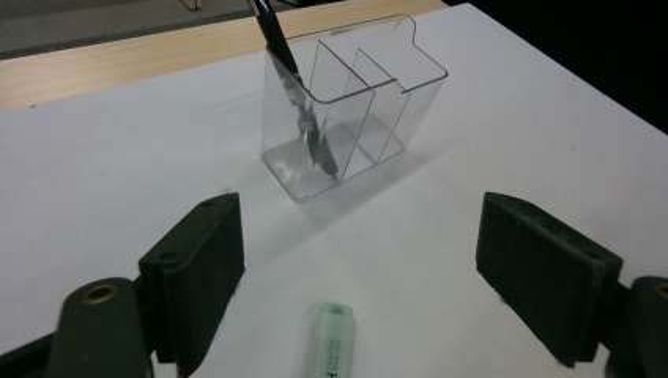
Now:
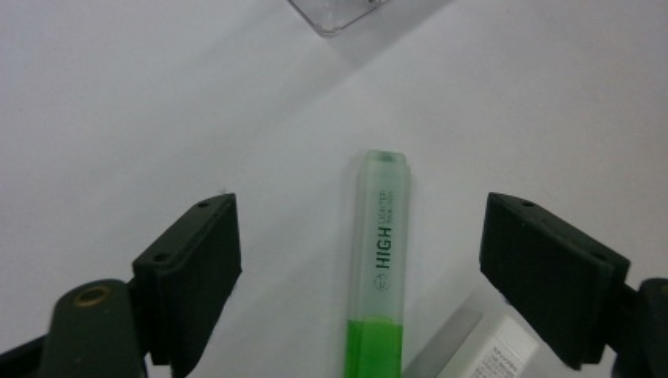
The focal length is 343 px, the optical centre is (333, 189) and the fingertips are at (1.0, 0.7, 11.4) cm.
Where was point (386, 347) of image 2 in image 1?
out of view
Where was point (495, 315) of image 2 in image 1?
out of view
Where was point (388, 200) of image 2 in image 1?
[336, 348]
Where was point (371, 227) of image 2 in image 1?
[320, 371]
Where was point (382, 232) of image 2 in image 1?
[329, 377]
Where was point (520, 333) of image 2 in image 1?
out of view
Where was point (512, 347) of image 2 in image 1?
out of view
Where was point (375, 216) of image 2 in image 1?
[325, 362]
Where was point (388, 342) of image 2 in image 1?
out of view
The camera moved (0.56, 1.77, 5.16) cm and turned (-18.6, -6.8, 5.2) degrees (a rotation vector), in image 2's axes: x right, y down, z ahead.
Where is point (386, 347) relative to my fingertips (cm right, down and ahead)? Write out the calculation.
Match in image 1: out of view, so can't triangulate
Estimated depth ≈ 14.3 cm
Right of the camera = (x − centre x) × depth ÷ focal length = (386 − 333) × 14.3 ÷ 343 = 2.2 cm
Down from the camera = (y − centre y) × depth ÷ focal length = (347 − 189) × 14.3 ÷ 343 = 6.6 cm
From the fingertips = (right, down, depth) − fingertips = (2.2, 6.6, 14.3) − (1.0, 0.7, 11.4) = (1.2, 5.9, 2.9) cm
Would closing now pinch that exact spot? no
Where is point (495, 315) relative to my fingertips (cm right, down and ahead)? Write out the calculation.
Match in image 1: out of view, so can't triangulate
Estimated depth ≈ 14.9 cm
Right of the camera = (x − centre x) × depth ÷ focal length = (495 − 333) × 14.9 ÷ 343 = 7.0 cm
Down from the camera = (y − centre y) × depth ÷ focal length = (315 − 189) × 14.9 ÷ 343 = 5.5 cm
From the fingertips = (right, down, depth) − fingertips = (7.0, 5.5, 14.9) − (1.0, 0.7, 11.4) = (6.0, 4.8, 3.5) cm
Would closing now pinch that exact spot? no
